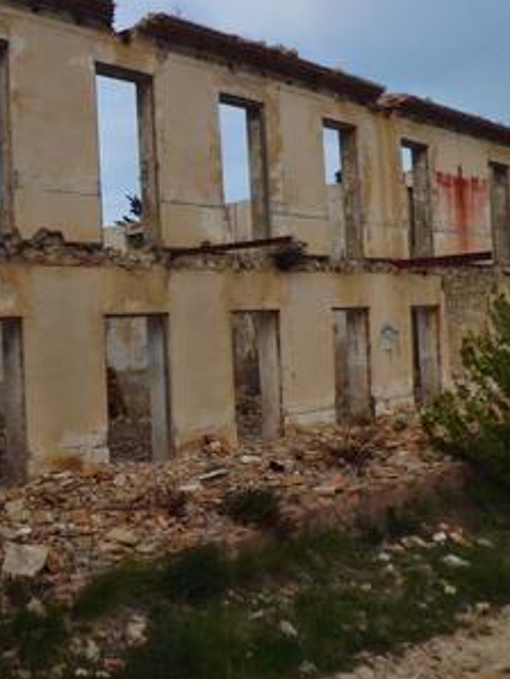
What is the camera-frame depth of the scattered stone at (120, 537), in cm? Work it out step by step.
Edge pixels: (107, 532), (138, 540)
Physical span across the view ≈ 27.7 cm
Span in pixels = √((138 - 107)² + (540 - 532)²) = 32 px
Focal length ≈ 910 px
Depth = focal length × physical span / span in pixels = 910 × 27.7 / 32 = 787.7 cm
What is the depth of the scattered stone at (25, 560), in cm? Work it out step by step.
Edge pixels: (2, 560), (47, 559)
Physical span across the view ≈ 34.8 cm
Span in pixels = √((47 - 2)² + (560 - 559)²) = 45 px
Depth = focal length × physical span / span in pixels = 910 × 34.8 / 45 = 703.7 cm
